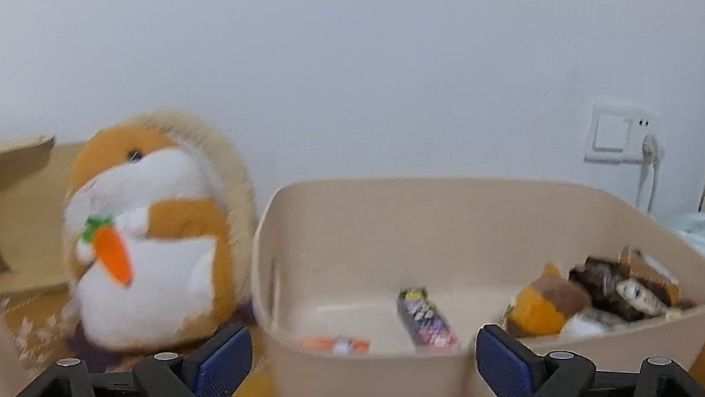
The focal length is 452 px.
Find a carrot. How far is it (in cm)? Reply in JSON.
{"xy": [113, 254], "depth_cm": 26.6}
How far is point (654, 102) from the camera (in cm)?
59.1
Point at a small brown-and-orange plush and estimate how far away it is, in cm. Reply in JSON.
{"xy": [544, 300], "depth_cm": 30.0}
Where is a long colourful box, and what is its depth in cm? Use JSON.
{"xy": [427, 320], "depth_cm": 34.3}
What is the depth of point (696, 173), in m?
0.70
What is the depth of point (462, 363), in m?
0.18
